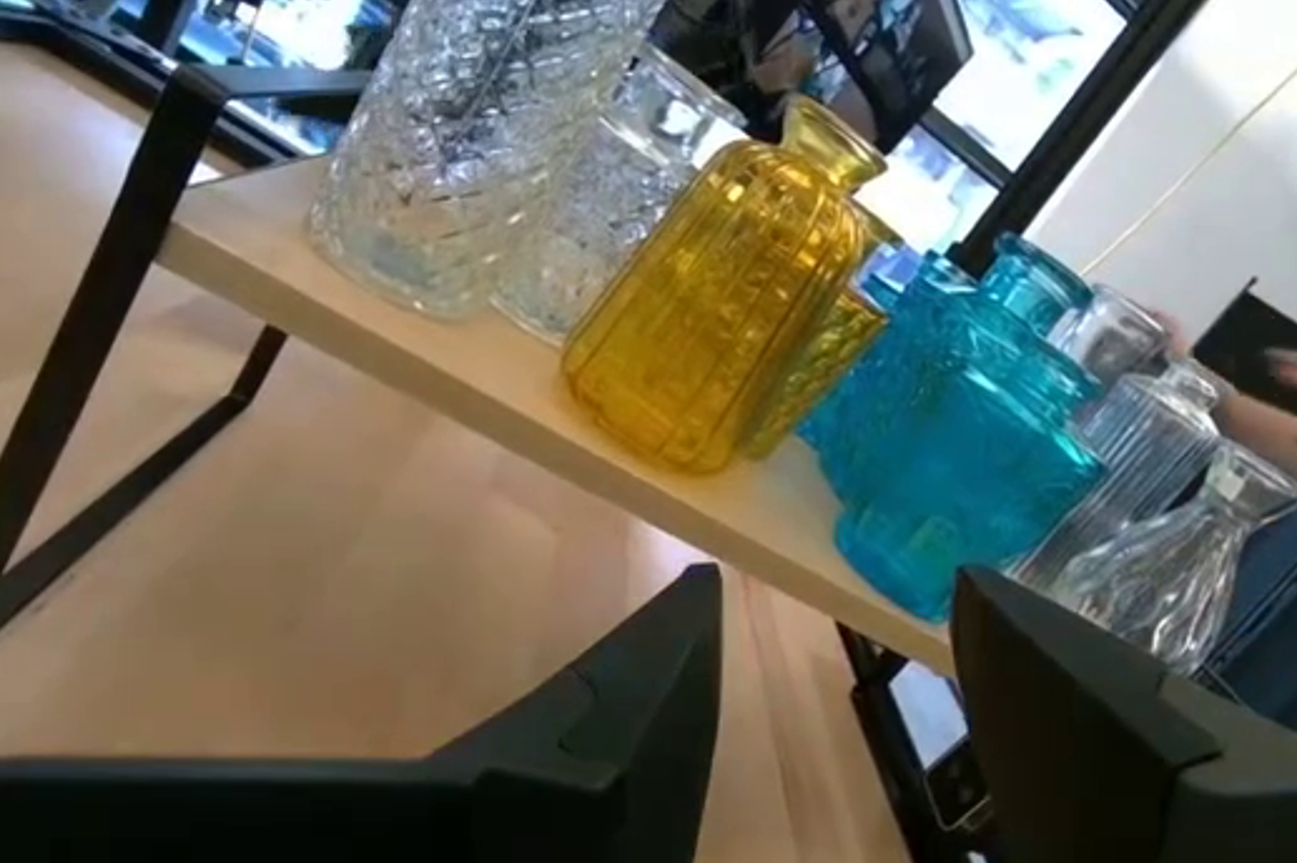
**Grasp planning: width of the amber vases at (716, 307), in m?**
About 0.06 m, judging by the image.

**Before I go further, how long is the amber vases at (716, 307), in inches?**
Roughly 5 in.

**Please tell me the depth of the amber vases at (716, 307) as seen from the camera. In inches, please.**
About 10 in from the camera.

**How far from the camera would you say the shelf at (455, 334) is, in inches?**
Close to 9 in.

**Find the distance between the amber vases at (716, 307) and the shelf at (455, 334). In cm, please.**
My estimate is 8 cm.

